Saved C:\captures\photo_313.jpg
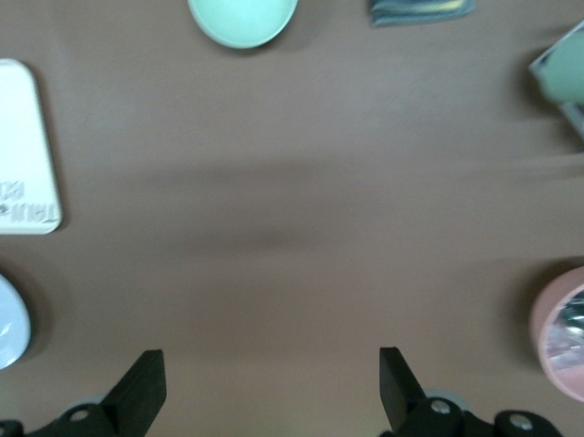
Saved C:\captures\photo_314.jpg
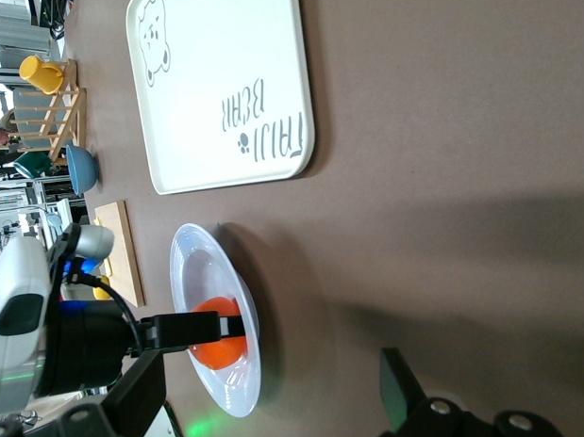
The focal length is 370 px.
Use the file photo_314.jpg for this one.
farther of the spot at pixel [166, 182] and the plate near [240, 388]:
The spot at pixel [166, 182]
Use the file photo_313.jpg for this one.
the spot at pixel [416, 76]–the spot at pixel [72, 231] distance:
58.7 cm
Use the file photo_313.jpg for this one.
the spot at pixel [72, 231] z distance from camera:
60.9 cm
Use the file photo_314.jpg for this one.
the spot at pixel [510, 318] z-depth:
17.5 cm
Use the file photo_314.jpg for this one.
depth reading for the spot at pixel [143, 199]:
66.7 cm
